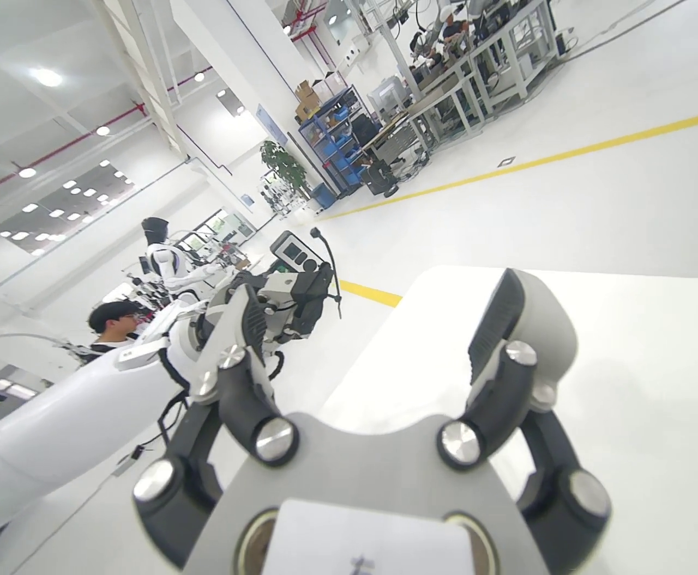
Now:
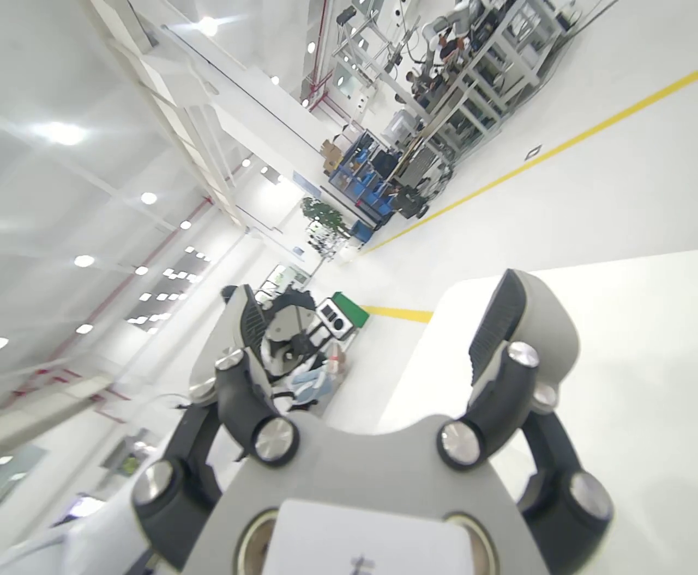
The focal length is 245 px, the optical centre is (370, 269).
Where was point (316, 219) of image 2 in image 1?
[276, 169]
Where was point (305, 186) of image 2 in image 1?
[270, 127]
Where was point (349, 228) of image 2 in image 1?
[310, 189]
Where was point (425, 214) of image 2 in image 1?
[394, 195]
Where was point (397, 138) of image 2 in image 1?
[383, 105]
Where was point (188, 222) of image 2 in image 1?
[108, 128]
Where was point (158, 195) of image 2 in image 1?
[65, 80]
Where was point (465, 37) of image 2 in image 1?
[472, 23]
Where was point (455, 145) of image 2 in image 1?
[437, 133]
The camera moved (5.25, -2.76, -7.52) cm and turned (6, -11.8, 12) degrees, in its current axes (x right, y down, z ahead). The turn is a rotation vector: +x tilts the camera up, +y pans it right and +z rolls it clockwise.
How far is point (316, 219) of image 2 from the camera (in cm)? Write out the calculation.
In image 1: (276, 169)
Lens distortion: small
With the camera's turn undone = (276, 169) rotated by (-6, 11.8, -12) degrees = (318, 217)
Shift in x = 318 − 316 = 2 px, too small to triangulate
Depth ≈ 596.7 cm
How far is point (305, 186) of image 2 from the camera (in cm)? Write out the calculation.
In image 1: (270, 127)
Lens distortion: small
With the camera's turn undone = (270, 127) rotated by (-6, 11.8, -12) degrees = (307, 183)
Shift in y = 183 − 186 = -3 px, too small to triangulate
Depth ≈ 531.3 cm
